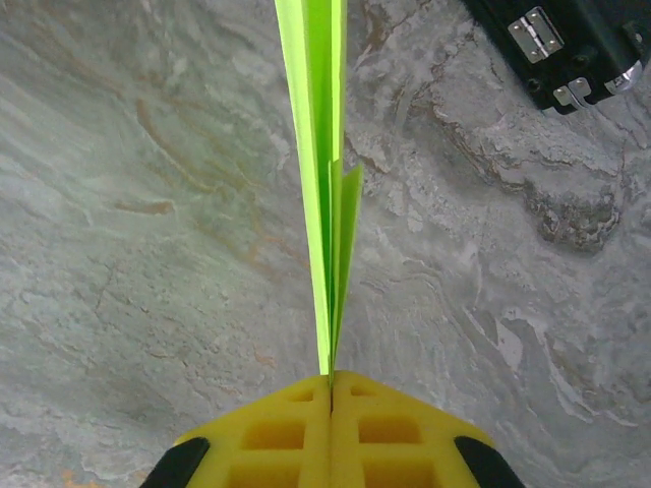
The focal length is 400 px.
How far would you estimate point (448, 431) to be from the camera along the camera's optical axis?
0.065 meters

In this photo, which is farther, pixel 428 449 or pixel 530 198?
pixel 530 198

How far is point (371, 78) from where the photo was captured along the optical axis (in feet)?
0.783

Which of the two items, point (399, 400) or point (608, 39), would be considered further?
point (608, 39)

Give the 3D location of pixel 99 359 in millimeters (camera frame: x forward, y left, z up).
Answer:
(166, 96, -48)

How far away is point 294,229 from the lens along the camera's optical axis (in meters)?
0.208

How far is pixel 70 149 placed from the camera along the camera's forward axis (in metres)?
0.169

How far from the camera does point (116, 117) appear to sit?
17.7 centimetres

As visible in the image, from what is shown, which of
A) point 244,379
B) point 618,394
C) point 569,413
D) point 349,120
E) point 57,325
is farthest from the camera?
point 618,394

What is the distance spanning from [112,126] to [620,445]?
0.407 m

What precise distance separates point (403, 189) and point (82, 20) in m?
0.181

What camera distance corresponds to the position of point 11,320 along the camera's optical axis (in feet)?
0.507

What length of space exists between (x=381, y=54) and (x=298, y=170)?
0.097 meters

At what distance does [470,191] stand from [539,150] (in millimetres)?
81

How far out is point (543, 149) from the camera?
30.0 cm

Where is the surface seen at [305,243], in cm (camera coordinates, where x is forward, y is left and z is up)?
(21.0, 1.1, 0.1)

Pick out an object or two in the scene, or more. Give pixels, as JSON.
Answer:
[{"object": "paper plane", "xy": [319, 153]}]

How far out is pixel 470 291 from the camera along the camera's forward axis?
25.6cm
